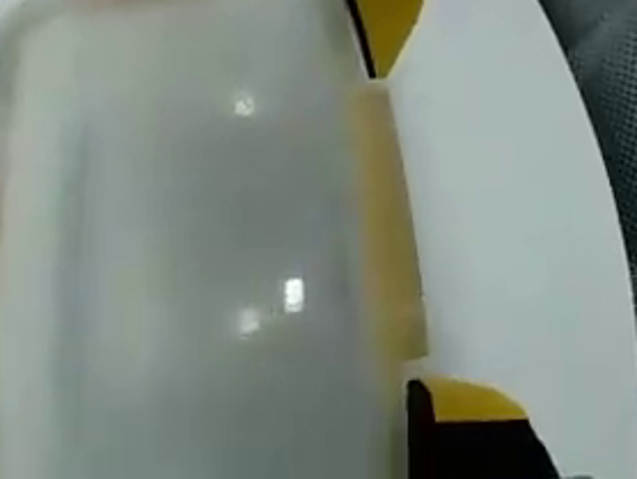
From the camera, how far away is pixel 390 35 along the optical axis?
4.54 inches

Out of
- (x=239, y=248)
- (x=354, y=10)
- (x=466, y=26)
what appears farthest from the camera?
(x=466, y=26)

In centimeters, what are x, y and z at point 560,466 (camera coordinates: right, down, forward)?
(10.0, 9.1, 16.1)

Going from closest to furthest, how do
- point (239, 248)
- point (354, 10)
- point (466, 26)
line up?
point (354, 10), point (239, 248), point (466, 26)

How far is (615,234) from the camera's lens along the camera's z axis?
0.595 ft

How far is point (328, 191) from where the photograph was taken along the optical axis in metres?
0.140

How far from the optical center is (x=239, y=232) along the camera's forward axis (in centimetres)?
13.5

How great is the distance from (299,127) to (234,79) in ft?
0.085

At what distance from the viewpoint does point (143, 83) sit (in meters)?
0.142

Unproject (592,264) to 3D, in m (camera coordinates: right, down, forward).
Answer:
(0.114, 0.015, 0.178)

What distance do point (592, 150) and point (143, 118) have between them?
0.607 feet

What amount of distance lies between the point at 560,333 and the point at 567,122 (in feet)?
0.291

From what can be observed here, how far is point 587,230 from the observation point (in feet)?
0.596

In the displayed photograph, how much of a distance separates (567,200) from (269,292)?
0.432 ft

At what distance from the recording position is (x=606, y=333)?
172 millimetres

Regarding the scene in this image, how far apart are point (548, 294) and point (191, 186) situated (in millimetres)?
139

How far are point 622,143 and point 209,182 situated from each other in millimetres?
210

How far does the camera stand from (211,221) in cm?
13.6

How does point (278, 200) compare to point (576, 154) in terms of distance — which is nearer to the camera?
point (278, 200)

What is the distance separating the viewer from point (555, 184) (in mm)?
186

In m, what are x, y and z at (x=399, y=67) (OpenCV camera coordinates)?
(0.037, -0.070, 0.196)

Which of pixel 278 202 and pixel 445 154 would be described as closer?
pixel 278 202
